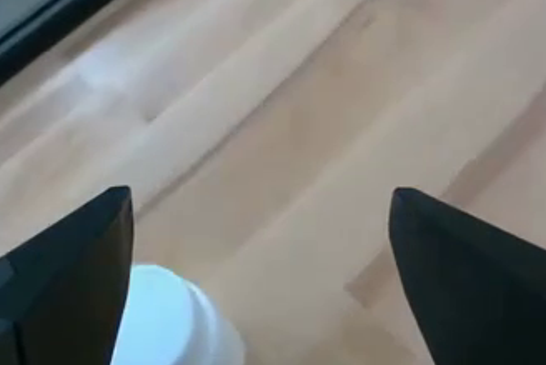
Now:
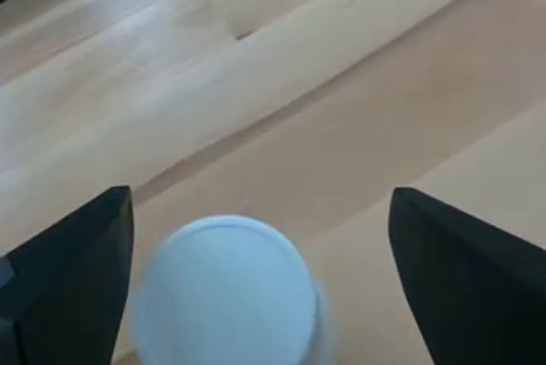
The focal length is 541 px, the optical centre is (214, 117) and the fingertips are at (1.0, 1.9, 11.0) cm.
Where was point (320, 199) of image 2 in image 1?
[220, 236]
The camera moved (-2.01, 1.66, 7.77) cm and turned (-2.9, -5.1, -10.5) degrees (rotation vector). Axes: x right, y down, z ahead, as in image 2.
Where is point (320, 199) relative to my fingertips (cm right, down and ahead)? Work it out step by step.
In image 1: (220, 236)
Lens distortion: small
Corrected for the turn = (220, 236) rotated by (2.9, 5.1, 10.5) degrees = (249, 212)
Parallax in x = 249 - 320 = -71 px
Pixels from centre = 249 - 214 = 35 px
Depth = (focal length · move right - pixels from centre · move ahead) / parallax = (541 · (-2.01) - 35 · 7.77) / (-71) = (-1087.41 - 271.95) / (-71) = -1359.36 / (-71) = 19.1 cm
Right of the camera = (x - centre x) · depth / focal length = (320 - 214) · 19.1 / 541 = 3.7 cm
Down from the camera = (y - centre y) · depth / focal length = (199 - 117) · 19.1 / 541 = 2.9 cm
From the fingertips = (right, down, depth) - fingertips = (3.7, 2.9, 19.1) - (1.0, 1.9, 11.0) = (2.7, 1.0, 8.1) cm
Would closing now pinch that exact spot? no
